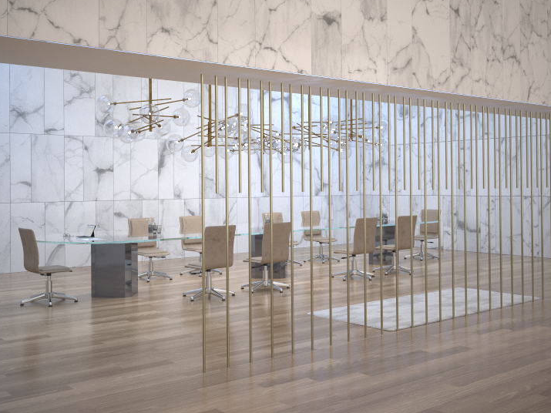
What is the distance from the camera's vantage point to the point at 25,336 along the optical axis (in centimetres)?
707

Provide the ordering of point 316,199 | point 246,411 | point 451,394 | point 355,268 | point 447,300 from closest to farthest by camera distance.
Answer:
point 246,411
point 451,394
point 447,300
point 355,268
point 316,199

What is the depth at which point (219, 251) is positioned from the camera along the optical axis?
30.2 feet

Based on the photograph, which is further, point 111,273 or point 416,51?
point 111,273

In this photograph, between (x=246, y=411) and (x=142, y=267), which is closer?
(x=246, y=411)

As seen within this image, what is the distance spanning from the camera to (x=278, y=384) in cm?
532

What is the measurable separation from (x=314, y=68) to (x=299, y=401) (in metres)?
2.83

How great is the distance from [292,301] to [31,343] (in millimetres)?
2634

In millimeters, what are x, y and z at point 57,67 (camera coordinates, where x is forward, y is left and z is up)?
(5493, 1767, 1127)

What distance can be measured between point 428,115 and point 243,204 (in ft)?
15.9

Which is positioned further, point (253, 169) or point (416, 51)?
point (253, 169)

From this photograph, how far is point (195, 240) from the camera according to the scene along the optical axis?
12098 mm

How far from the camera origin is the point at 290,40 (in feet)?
19.1

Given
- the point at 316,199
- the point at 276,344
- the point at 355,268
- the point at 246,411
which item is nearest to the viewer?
the point at 246,411

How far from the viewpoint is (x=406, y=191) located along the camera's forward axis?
658 inches

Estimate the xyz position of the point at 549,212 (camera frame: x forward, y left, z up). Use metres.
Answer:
(13.87, -5.54, -0.11)

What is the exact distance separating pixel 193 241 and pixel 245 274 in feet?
3.72

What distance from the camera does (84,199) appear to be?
42.9 feet

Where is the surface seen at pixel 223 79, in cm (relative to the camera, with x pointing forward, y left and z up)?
(621, 48, 116)

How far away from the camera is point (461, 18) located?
735 cm

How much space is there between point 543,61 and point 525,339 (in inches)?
143

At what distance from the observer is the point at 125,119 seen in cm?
1360

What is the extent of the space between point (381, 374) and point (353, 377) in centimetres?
25
